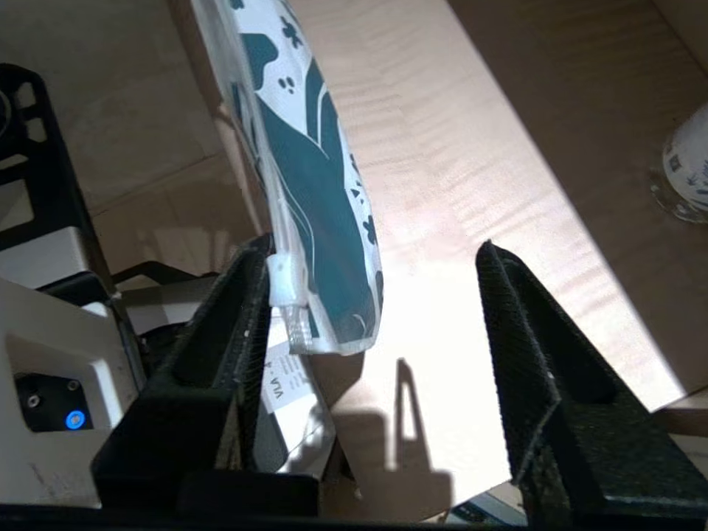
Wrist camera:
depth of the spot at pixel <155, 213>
1.160 metres from the camera.
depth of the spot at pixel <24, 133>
0.506 metres from the camera.
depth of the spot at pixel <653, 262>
0.328 metres from the camera.
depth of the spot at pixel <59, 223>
0.475 metres from the camera.
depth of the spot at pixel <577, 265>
0.326 metres from the camera.
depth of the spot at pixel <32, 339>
0.304 metres from the camera.
